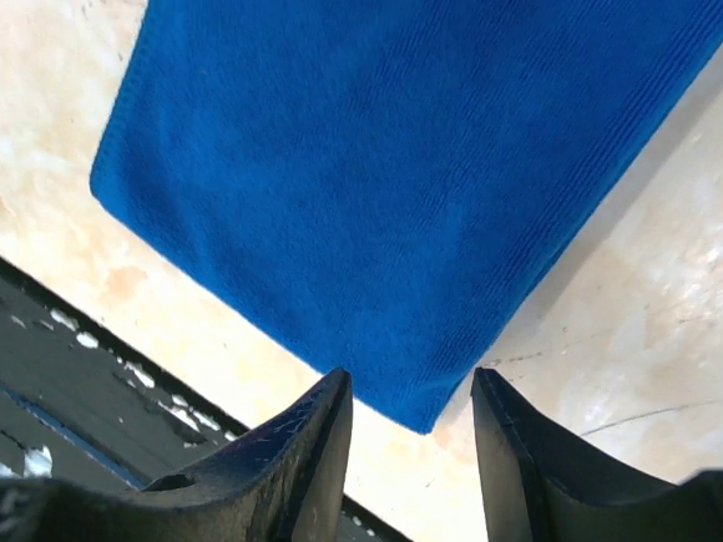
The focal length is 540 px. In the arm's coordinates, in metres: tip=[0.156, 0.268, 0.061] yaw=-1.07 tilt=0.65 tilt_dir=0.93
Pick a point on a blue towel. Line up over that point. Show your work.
Blue towel: at (364, 156)
Going straight down, the gripper lands at: (451, 331)
Offset right in the picture ≈ -0.030 m
Offset up in the picture ≈ 0.058 m
Picture right, in the arm's axes = (cos(yaw), sin(yaw)) = (cos(-1.07), sin(-1.07)) = (0.480, -0.877)
Picture up, in the arm's axes = (-sin(yaw), cos(yaw)) = (0.877, 0.480)
Move = offset right × picture right + offset up × picture up = -0.030 × (0.480, -0.877) + 0.058 × (0.877, 0.480) = (0.036, 0.054) m
Target = tip + move = (0.156, 0.268) + (0.036, 0.054) = (0.192, 0.322) m
Distance to move = √(0.036² + 0.054²) = 0.065 m
Lined up to begin with (within 0.02 m)? 0.065 ≥ 0.02, so no
